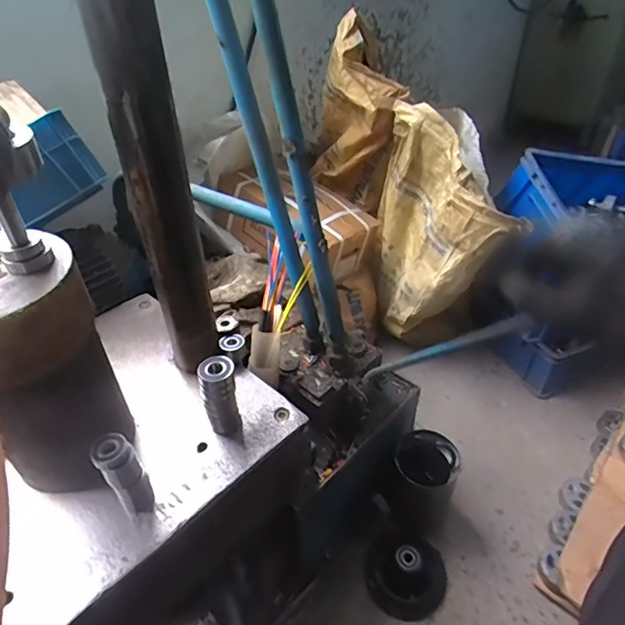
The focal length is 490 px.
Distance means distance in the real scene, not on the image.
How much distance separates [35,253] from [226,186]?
0.872 meters

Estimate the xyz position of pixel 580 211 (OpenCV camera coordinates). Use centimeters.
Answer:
(62.6, -23.6, 113.8)

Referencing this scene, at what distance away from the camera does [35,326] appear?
39.6 centimetres

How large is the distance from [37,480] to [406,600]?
2.132 ft

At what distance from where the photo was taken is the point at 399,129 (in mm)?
1082

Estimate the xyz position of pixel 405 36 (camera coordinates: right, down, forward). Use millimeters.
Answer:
(331, -986, 1739)

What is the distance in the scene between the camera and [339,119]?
1296 mm

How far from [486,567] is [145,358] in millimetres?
727

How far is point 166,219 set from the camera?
0.535m

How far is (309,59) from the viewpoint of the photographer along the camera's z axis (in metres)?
1.412

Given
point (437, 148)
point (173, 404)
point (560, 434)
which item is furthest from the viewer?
point (560, 434)

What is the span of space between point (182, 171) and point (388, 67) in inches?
58.63

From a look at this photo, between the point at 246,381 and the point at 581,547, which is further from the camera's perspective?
the point at 581,547

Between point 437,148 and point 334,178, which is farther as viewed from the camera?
point 334,178

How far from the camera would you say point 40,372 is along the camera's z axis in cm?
42.8

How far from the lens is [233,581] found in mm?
823

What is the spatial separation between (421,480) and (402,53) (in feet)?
4.988

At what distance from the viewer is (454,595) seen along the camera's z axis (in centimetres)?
87.1

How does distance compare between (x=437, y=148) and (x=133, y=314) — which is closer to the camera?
(x=133, y=314)

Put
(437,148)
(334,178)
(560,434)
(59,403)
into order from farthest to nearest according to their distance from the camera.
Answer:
1. (334,178)
2. (560,434)
3. (437,148)
4. (59,403)

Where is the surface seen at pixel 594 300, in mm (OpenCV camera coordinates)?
(199, -8, 343)

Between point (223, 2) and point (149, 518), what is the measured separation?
1.867 feet

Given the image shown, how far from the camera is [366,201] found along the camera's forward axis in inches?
54.19
